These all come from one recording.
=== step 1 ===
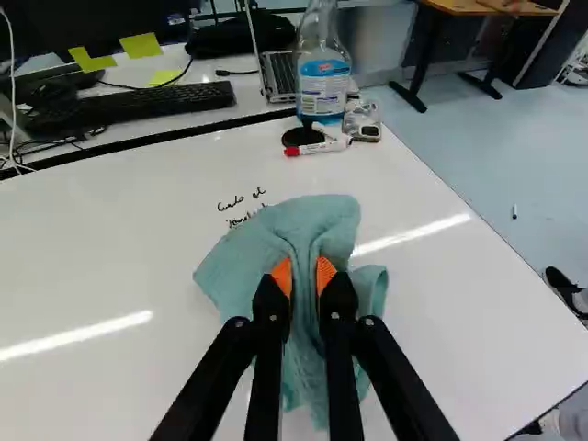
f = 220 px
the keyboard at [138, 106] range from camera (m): 0.479
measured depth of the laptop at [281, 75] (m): 0.578
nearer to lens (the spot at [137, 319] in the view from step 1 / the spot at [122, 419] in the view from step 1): spot at [122, 419] in the view from step 1
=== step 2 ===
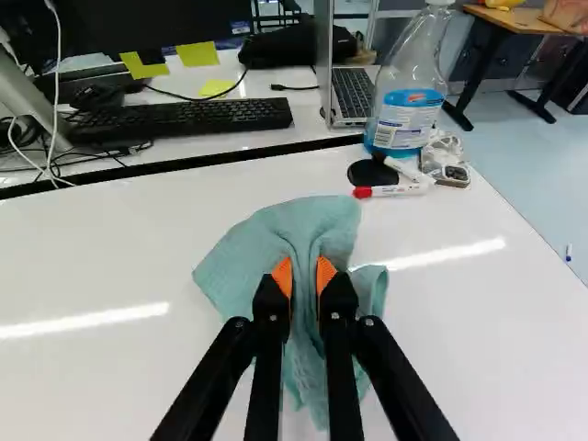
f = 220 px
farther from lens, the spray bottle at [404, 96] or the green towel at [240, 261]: spray bottle
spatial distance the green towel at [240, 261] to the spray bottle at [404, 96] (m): 0.337
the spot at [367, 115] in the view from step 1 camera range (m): 0.490
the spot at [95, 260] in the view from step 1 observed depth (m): 0.300
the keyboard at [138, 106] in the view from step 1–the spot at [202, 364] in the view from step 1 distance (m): 0.595
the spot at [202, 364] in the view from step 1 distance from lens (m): 0.101
